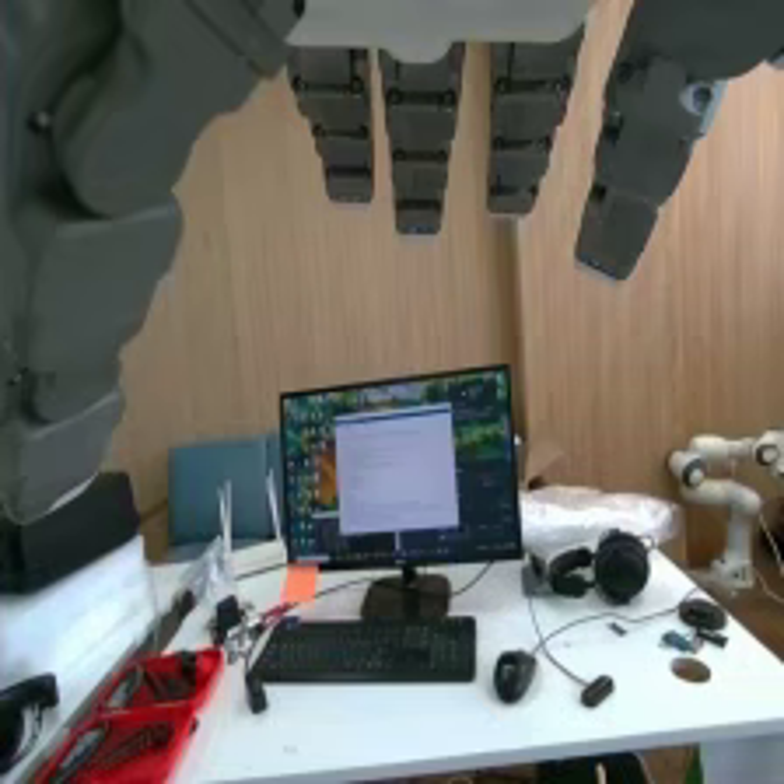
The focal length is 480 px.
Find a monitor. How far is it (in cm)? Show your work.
Position in the image: (407, 474)
Edge pixels: (284, 504), (515, 487)
Apparent size = sqrt((515 - 284)^2 + (504 - 487)^2) = 232 px
True size: about 54.0 cm
Depth = focal length * true size / apparent size = 480 * 54.0 / 232 = 111.7 cm
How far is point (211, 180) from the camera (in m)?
2.624
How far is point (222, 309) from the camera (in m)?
2.672
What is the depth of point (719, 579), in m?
2.446
